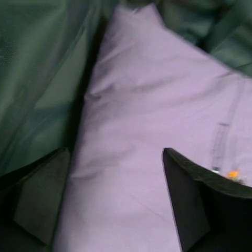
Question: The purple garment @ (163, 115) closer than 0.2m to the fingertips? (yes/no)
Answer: Yes

